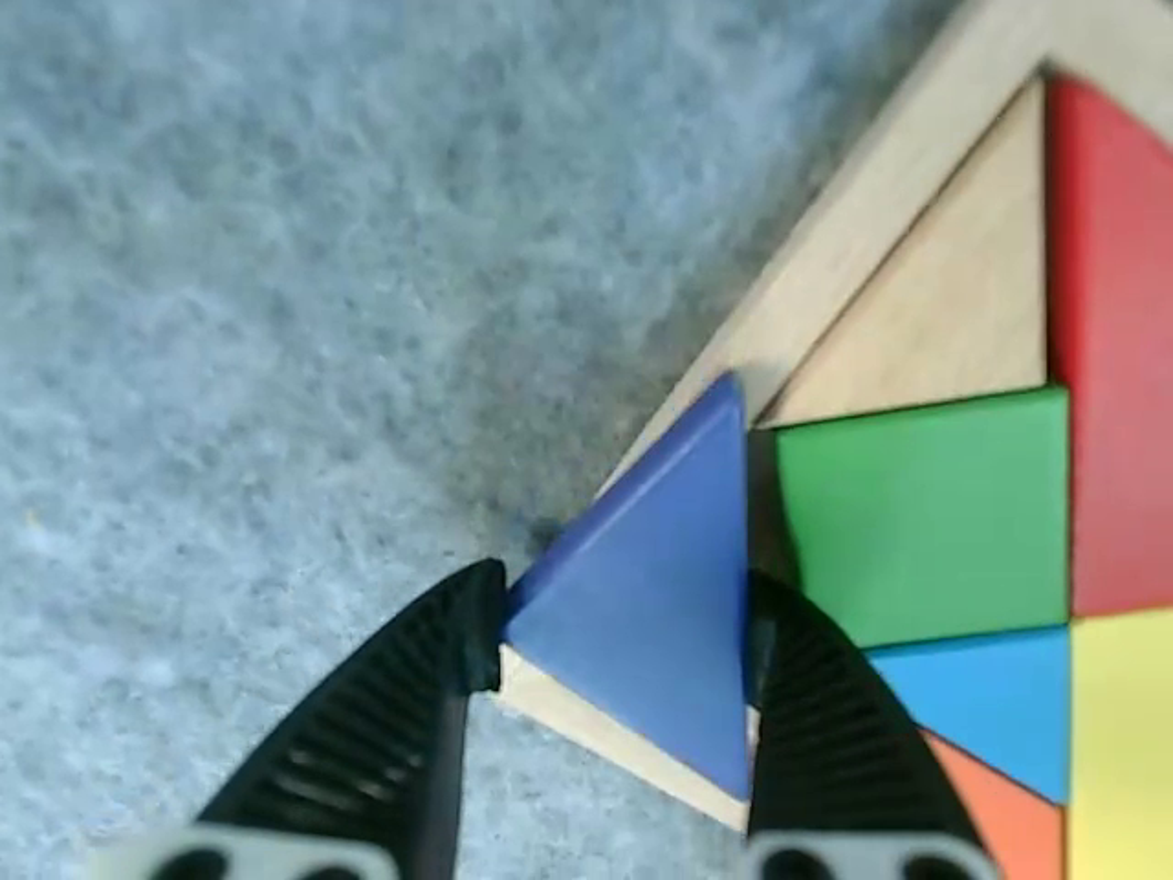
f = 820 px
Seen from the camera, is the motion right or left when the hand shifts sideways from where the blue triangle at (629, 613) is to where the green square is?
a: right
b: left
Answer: a
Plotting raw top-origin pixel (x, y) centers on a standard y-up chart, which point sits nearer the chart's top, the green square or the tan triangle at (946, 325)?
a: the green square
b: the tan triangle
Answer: a
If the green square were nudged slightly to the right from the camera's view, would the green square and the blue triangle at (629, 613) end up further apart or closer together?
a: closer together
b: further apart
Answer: b
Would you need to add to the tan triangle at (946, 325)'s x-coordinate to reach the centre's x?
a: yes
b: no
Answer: b
